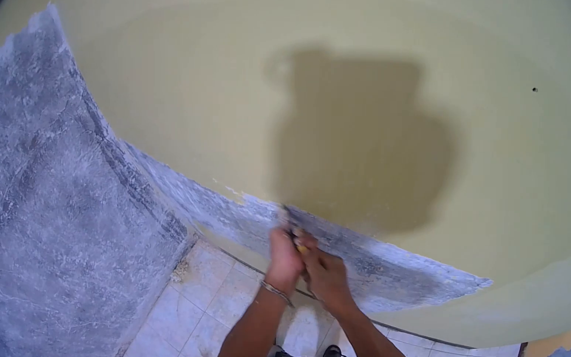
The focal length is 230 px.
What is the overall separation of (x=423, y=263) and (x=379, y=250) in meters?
0.10

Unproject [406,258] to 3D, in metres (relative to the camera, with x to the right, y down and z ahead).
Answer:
(0.234, 0.154, 0.377)

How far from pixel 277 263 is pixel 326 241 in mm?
148

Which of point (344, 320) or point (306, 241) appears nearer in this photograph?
point (344, 320)

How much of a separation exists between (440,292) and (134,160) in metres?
1.29

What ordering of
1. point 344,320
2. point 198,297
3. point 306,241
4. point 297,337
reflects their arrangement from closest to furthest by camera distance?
point 344,320 → point 306,241 → point 297,337 → point 198,297

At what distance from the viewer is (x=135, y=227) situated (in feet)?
3.50

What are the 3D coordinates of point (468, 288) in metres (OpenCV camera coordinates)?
(0.414, 0.247, 0.343)

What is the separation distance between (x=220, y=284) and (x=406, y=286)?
1351mm

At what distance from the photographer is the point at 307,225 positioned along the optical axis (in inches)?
18.58

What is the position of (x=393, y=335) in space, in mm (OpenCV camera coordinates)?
(742, 1093, 1170)

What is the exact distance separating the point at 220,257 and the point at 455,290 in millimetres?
1523

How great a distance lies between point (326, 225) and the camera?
1.430 feet

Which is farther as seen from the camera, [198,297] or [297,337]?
[198,297]

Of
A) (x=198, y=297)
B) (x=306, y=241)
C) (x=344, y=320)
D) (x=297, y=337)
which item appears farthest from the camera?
(x=198, y=297)

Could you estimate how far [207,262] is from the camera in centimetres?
155.2

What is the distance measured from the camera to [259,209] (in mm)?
543

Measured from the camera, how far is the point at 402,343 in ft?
3.81

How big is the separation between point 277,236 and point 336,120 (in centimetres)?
25.2

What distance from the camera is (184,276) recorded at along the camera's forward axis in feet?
4.89

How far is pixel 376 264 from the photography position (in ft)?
1.54

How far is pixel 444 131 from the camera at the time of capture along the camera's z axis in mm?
165
